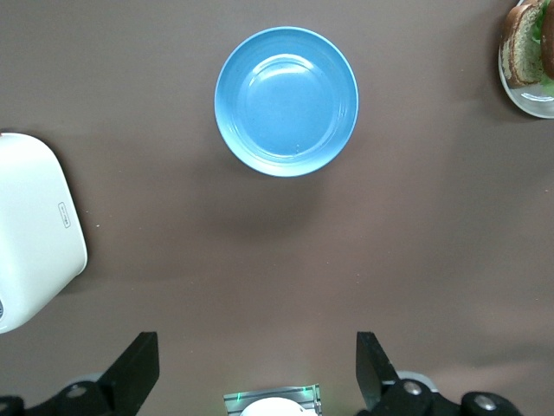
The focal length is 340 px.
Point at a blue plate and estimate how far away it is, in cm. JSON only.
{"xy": [287, 90], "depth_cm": 47.2}
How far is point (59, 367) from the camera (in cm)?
63.0
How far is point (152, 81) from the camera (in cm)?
46.3
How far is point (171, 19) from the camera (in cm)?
43.8
